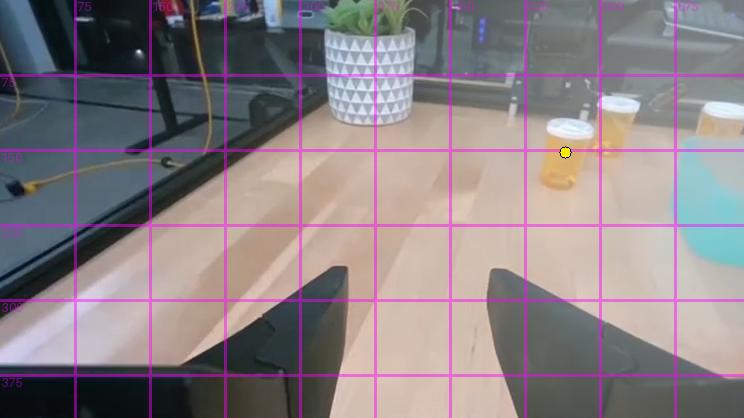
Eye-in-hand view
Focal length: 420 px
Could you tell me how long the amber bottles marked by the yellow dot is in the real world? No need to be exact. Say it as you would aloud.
Three inches.
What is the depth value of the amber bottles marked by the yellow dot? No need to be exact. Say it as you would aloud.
Seventeen inches.
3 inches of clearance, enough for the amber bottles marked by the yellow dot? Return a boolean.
True
